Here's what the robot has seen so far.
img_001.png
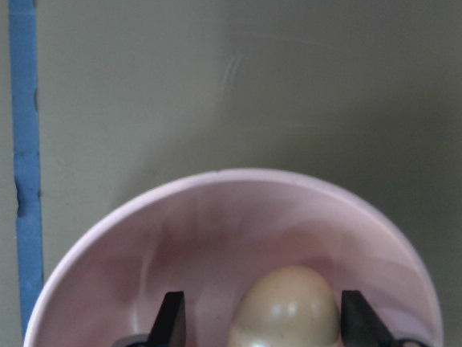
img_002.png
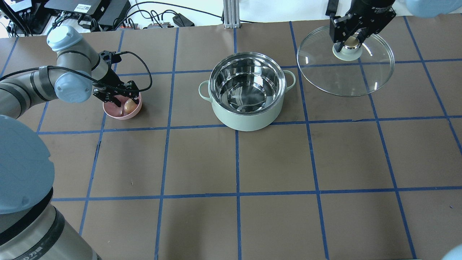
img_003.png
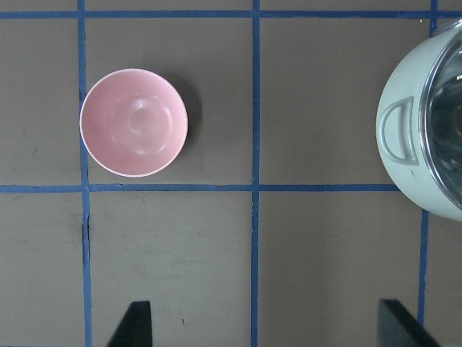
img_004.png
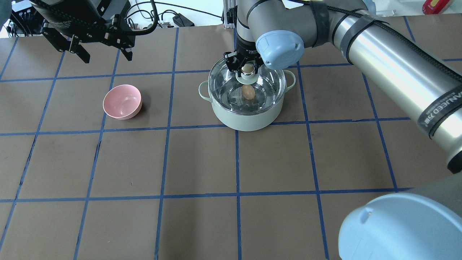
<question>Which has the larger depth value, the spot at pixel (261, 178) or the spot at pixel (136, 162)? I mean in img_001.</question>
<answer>The spot at pixel (136, 162)</answer>
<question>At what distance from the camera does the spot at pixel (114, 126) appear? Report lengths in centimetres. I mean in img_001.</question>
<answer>Approximately 15.3 cm</answer>
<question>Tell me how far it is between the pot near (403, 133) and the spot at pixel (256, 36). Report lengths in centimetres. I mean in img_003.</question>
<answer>Approximately 23.4 cm</answer>
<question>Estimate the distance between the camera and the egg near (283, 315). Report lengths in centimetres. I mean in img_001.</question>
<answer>Approximately 13.6 cm</answer>
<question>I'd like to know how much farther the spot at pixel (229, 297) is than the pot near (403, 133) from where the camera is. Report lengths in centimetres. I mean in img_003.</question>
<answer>Approximately 12.4 cm</answer>
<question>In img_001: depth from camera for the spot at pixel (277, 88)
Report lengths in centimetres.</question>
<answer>Approximately 15.7 cm</answer>
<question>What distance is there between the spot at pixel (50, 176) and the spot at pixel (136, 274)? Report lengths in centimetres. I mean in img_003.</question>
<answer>Approximately 18.3 cm</answer>
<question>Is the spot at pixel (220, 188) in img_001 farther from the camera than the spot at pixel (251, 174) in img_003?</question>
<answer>No</answer>
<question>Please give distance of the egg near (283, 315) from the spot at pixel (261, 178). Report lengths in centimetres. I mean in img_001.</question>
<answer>Approximately 5.5 cm</answer>
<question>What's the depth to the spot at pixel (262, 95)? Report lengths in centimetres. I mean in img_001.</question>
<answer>Approximately 15.7 cm</answer>
